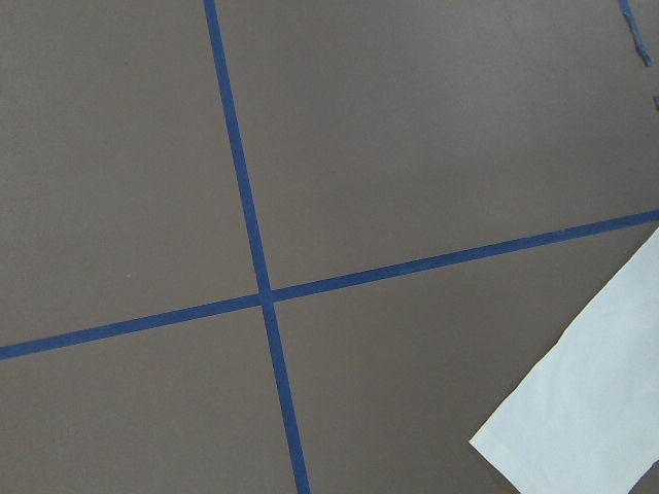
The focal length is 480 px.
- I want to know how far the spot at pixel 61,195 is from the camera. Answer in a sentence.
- The spot at pixel 61,195 sits 400 mm from the camera.
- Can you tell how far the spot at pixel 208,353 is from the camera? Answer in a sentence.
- Relative to the camera, the spot at pixel 208,353 sits at a depth of 386 mm.
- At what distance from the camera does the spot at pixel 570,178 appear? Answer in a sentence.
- The spot at pixel 570,178 is at a depth of 434 mm.
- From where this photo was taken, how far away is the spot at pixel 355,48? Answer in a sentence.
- The z-distance from the camera to the spot at pixel 355,48 is 442 mm.
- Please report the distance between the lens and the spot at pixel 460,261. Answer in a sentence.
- The spot at pixel 460,261 lies at roughly 414 mm from the camera.
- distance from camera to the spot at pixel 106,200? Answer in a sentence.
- From where the picture was taken, the spot at pixel 106,200 is about 402 mm away.
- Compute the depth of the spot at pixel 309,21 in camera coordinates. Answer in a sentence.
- Measured from the camera, the spot at pixel 309,21 is 444 mm away.
